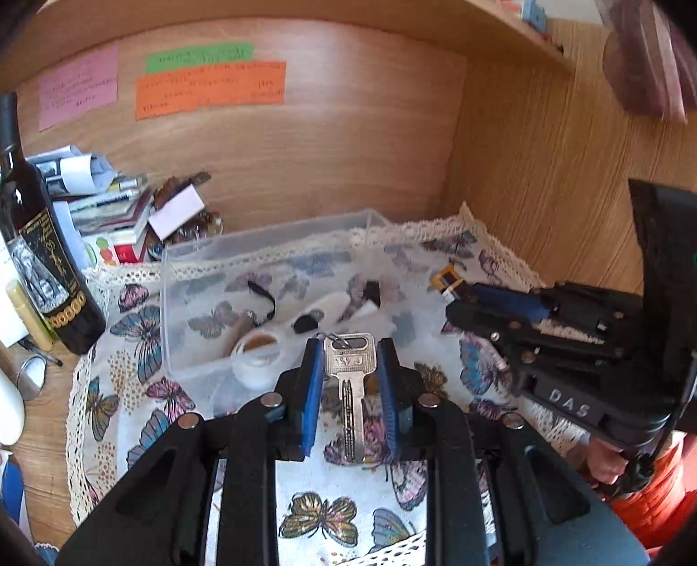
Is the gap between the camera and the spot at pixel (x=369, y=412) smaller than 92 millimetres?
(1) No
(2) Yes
1
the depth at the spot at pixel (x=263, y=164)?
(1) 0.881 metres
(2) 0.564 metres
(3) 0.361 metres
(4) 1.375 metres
3
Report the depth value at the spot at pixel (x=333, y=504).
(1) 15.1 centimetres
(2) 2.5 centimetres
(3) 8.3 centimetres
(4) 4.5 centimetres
1
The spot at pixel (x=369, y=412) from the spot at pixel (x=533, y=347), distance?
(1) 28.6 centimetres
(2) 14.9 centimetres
2
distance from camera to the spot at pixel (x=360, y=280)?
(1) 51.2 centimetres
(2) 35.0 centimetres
2
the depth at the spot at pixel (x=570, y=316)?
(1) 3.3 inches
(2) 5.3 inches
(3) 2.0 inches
2
